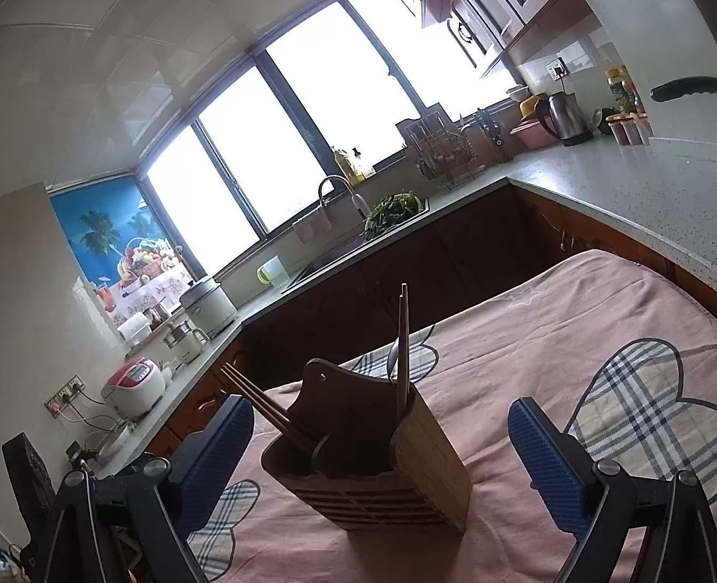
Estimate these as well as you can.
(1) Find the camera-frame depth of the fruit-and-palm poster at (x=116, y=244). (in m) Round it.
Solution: Estimated at 1.78 m.
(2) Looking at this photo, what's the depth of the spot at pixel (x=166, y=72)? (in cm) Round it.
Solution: About 135 cm.
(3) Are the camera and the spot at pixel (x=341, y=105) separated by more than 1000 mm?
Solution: Yes
